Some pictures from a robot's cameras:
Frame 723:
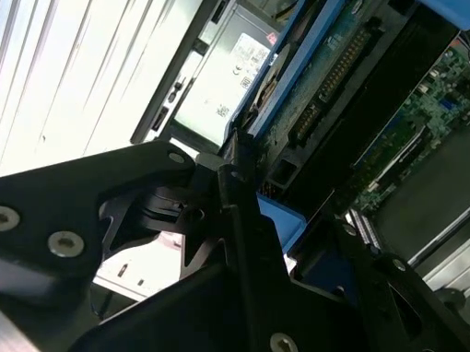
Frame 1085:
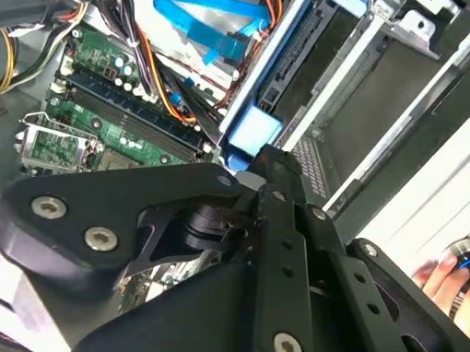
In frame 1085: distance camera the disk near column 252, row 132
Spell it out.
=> twenty-one centimetres
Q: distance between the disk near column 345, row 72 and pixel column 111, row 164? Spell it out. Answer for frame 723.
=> eight centimetres
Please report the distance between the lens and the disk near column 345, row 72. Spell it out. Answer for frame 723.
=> twelve centimetres
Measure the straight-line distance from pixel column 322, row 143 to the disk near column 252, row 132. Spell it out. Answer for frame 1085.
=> sixteen centimetres
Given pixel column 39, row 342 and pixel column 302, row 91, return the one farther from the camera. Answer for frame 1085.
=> pixel column 302, row 91
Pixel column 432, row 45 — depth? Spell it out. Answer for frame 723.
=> eleven centimetres
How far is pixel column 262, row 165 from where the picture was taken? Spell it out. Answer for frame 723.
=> fourteen centimetres
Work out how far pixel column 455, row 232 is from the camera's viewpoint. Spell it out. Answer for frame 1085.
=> forty-two centimetres
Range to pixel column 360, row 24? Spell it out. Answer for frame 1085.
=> eighteen centimetres
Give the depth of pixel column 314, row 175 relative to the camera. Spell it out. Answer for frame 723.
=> thirteen centimetres
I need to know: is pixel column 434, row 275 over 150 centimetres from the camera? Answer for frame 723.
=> no
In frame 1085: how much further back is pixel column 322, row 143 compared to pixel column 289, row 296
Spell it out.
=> twenty-seven centimetres
